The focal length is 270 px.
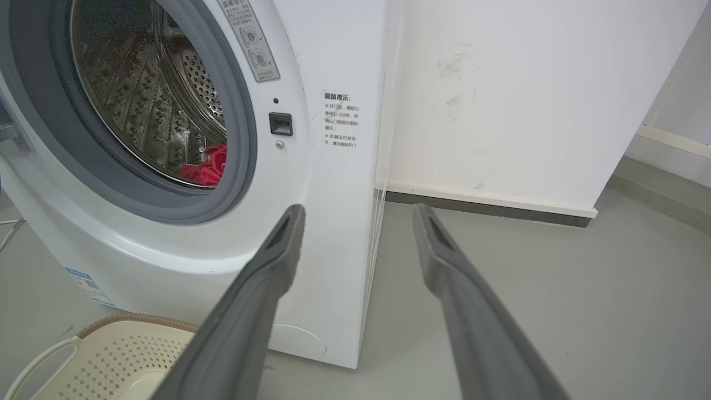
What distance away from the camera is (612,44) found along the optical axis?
617 millimetres

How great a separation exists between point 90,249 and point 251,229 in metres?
0.33

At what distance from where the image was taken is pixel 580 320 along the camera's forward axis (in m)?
0.61

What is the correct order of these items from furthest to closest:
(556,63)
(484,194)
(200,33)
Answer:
(484,194) > (556,63) > (200,33)

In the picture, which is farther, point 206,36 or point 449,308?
point 206,36

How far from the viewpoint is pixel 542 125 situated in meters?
0.75

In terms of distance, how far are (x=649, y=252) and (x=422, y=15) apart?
3.223ft

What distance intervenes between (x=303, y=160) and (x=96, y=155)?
356mm

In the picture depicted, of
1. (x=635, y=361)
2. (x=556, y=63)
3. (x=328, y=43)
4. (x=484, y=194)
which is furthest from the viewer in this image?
(x=484, y=194)

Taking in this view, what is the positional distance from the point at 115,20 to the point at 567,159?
1.11 m

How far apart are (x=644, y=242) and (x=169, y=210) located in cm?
129.4

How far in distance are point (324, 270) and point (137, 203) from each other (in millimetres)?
293

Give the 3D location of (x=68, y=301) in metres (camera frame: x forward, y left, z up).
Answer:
(0.610, 0.679, -0.251)

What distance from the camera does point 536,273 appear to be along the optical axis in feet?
2.40

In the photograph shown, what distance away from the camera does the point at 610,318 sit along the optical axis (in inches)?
24.36

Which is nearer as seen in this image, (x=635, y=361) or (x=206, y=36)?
(x=206, y=36)

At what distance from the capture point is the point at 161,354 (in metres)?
0.48

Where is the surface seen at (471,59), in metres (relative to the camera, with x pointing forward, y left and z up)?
(0.704, -0.306, 0.359)

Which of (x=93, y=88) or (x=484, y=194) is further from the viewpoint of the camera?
(x=484, y=194)

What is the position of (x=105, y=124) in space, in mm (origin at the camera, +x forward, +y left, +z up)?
(430, 406, 118)

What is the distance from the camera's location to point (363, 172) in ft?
0.86

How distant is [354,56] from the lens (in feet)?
0.68

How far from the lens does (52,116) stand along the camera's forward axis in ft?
1.15
